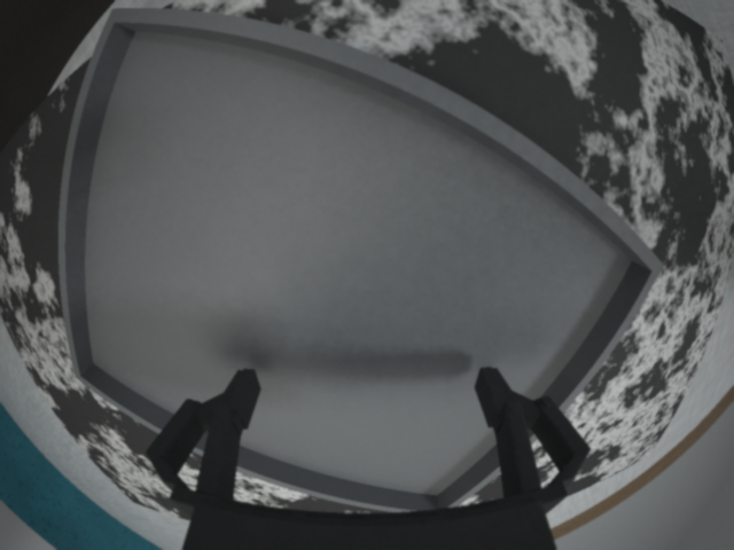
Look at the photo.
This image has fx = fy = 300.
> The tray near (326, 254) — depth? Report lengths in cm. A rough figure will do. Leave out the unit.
11
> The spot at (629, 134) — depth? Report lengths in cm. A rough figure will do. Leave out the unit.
9
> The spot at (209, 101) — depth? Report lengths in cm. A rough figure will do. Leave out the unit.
9
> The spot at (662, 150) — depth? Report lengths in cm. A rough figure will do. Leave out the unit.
9
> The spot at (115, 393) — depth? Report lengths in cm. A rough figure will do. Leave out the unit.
13
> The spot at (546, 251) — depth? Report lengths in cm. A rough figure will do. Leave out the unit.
11
